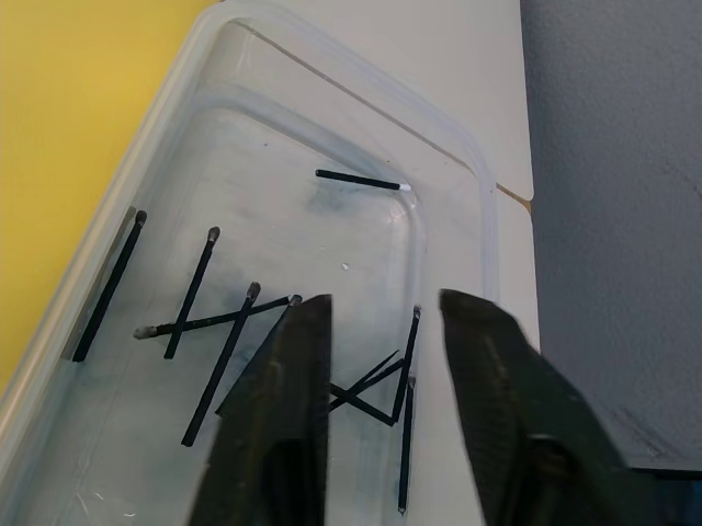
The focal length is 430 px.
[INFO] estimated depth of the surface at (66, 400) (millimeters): 133
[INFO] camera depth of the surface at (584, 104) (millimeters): 394
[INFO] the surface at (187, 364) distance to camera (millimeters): 155
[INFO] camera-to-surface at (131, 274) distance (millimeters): 155
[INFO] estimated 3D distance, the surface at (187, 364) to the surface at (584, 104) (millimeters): 408
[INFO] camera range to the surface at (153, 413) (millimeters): 144
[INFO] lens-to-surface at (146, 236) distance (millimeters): 162
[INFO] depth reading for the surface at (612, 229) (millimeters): 359
